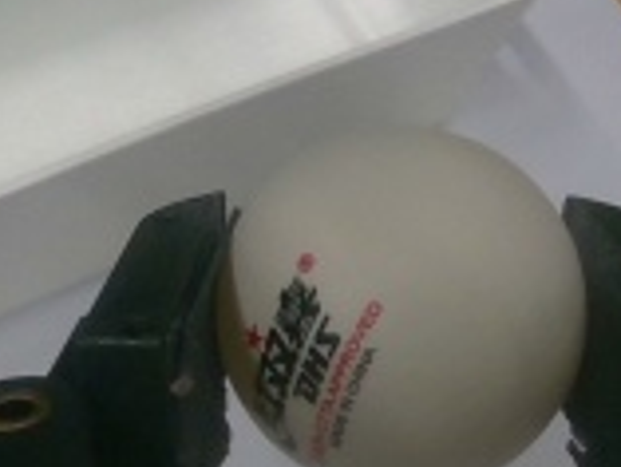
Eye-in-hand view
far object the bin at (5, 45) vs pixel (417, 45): The bin at (5, 45).
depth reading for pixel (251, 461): 0.286 meters.
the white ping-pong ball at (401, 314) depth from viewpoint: 0.080 meters.
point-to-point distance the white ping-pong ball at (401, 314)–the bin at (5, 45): 0.265 meters.
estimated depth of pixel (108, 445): 0.076 meters.
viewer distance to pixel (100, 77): 0.331 meters.
